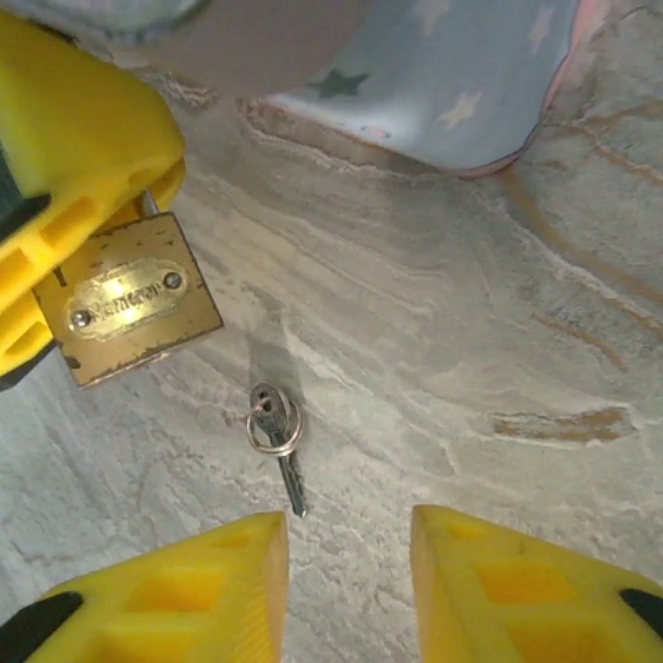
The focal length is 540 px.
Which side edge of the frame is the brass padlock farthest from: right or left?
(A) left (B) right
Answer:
B
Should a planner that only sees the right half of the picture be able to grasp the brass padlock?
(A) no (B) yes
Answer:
A
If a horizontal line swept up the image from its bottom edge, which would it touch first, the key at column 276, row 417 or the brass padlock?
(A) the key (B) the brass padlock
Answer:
A
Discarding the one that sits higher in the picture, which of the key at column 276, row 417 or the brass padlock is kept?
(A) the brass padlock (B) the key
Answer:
B
